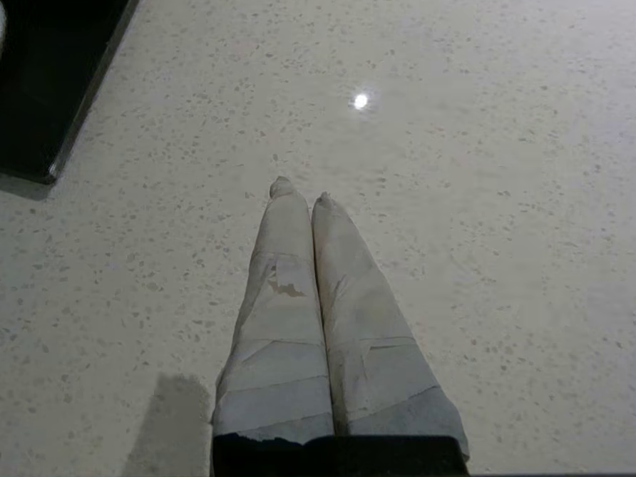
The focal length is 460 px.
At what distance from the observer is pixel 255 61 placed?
0.867ft

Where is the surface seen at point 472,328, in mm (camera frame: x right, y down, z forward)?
(76, 45, 237)

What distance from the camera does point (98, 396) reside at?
193 millimetres

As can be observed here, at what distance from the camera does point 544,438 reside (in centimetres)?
22.5

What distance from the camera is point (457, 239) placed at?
0.252 metres

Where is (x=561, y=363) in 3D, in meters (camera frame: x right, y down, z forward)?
(0.119, 0.062, 0.238)

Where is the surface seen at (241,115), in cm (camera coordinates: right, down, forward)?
(-4.3, -6.7, 25.1)

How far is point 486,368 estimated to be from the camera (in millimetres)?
231

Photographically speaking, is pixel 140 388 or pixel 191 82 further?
pixel 191 82

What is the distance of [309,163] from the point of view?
250 millimetres

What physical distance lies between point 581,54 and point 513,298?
0.176 m

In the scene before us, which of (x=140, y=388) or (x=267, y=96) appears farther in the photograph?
(x=267, y=96)

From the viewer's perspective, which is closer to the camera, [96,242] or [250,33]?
[96,242]

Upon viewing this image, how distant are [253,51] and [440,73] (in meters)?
0.113

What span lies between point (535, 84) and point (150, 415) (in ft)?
0.944

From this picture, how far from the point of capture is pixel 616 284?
10.20 inches

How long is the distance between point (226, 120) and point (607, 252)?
0.719 feet

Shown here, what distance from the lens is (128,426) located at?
0.192m

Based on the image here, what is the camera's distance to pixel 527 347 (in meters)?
0.238

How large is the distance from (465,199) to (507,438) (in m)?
0.121

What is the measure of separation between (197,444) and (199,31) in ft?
0.731
